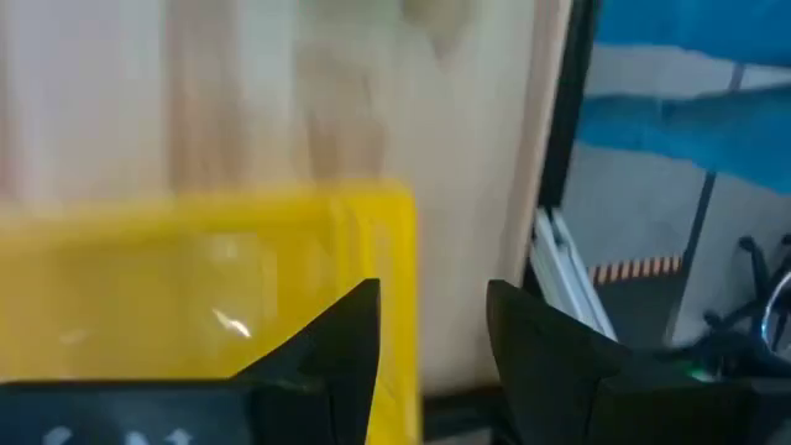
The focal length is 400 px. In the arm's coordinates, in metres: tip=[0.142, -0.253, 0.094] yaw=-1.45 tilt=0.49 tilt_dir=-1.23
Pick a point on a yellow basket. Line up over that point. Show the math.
Yellow basket: pixel (161, 291)
Where the gripper would land: (326, 222)
Gap right in the picture ≈ -0.073 m
Gap up in the picture ≈ -0.024 m
Picture right, in the arm's axes = (cos(yaw), sin(yaw)) = (cos(-1.45), sin(-1.45)) = (0.121, -0.993)
Picture up, in the arm's axes = (-sin(yaw), cos(yaw)) = (0.993, 0.121)
Move = gap right * picture right + gap up * picture up = -0.073 * (0.121, -0.993) + (-0.024) * (0.993, 0.121) = (-0.033, 0.070) m
Target = tip + move = (0.142, -0.253) + (-0.033, 0.070) = (0.109, -0.183) m
Distance to move = sqrt((-0.033)^2 + 0.070^2) = 0.077 m
Lined up before the move (within 0.02 m)? 0.077 >= 0.02, so no
